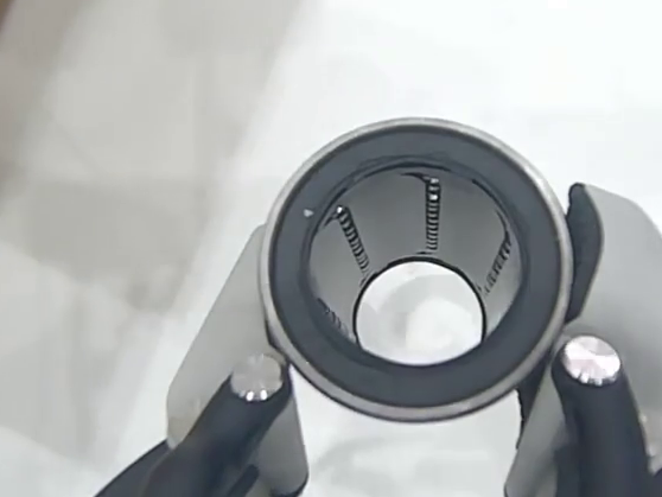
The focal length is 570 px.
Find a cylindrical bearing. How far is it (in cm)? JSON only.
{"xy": [401, 191], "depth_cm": 10.6}
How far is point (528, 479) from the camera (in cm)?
8.9
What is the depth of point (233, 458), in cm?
8.0
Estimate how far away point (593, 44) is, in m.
0.223
